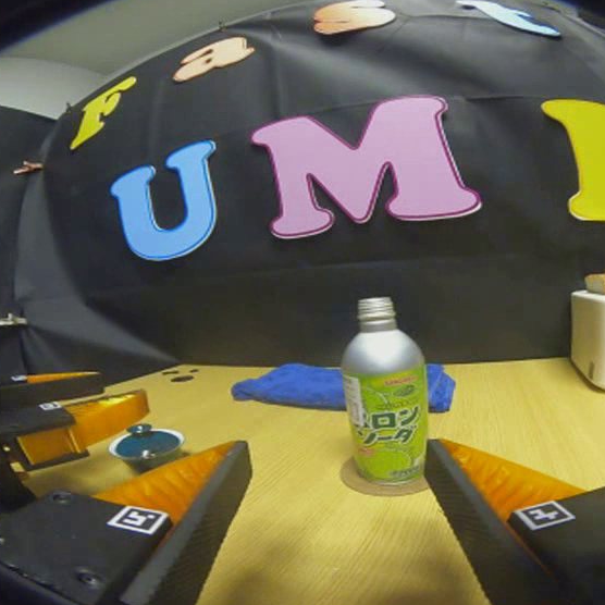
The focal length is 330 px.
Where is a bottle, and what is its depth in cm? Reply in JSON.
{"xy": [382, 359], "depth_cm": 24.8}
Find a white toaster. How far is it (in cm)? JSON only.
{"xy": [600, 346], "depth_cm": 33.9}
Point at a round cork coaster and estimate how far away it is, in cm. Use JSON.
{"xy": [387, 490], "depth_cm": 25.7}
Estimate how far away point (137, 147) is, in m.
0.530
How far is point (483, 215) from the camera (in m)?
0.465
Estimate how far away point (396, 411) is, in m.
0.251
